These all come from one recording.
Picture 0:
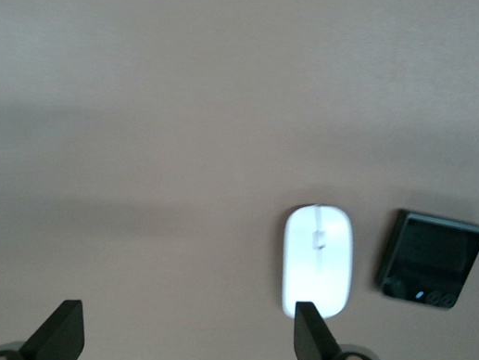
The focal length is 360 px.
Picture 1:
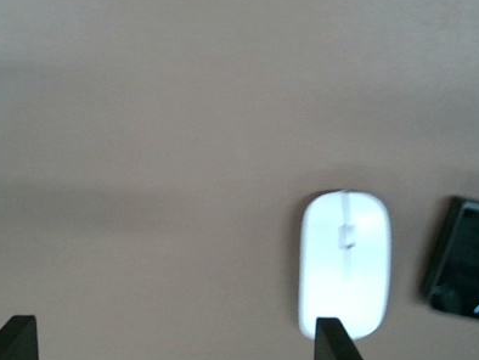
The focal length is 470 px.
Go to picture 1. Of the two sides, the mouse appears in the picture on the right.
